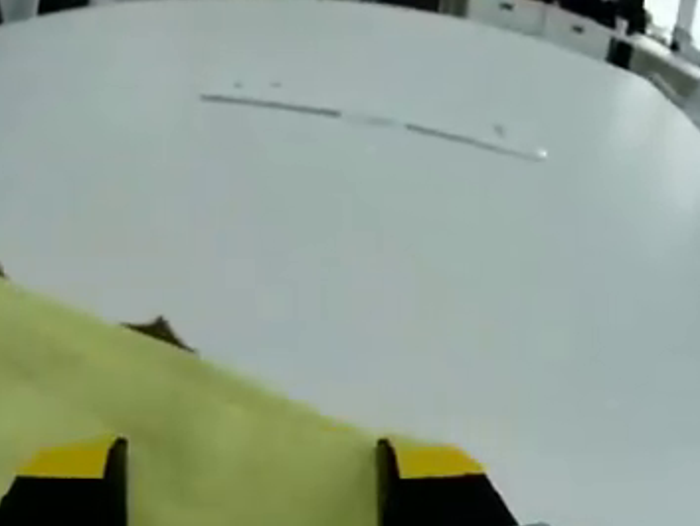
Query: So how far away from us is the spot at 459,463 in this picture in centimeters?
Result: 10 cm
Query: distance from camera to the spot at 430,84 in centimeters?
Result: 40 cm
Query: Need depth of the spot at 566,232 from the camera. Give it in centimeters.
Result: 24 cm
Query: Quick one: depth of the spot at 129,238 in centimeters?
Result: 19 cm
